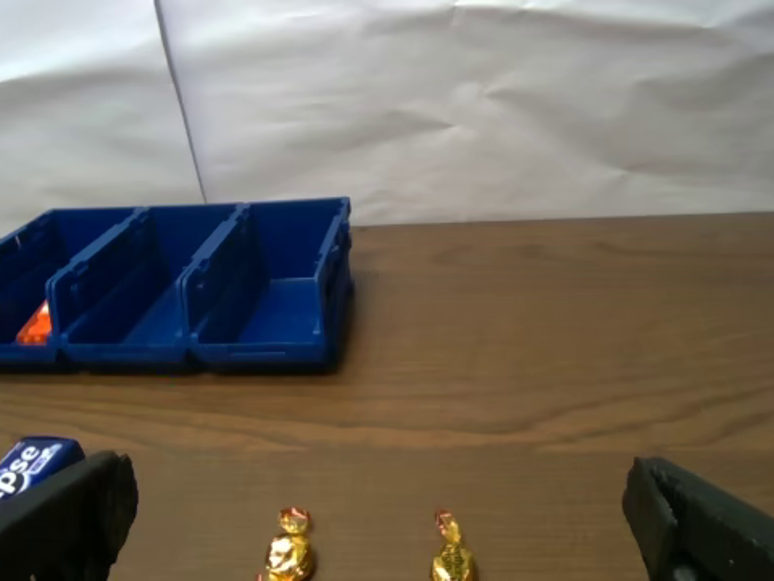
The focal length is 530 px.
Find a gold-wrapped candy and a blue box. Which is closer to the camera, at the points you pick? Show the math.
Gold-wrapped candy: at (289, 555), depth ≈ 24.7 cm
Blue box: at (179, 284), depth ≈ 35.5 cm
Comparison: 24.7 < 35.5
Closer to the camera: gold-wrapped candy
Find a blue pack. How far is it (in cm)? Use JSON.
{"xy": [42, 454], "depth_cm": 30.0}
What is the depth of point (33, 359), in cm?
38.3
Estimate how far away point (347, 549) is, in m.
0.263
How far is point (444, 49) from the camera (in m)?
0.504
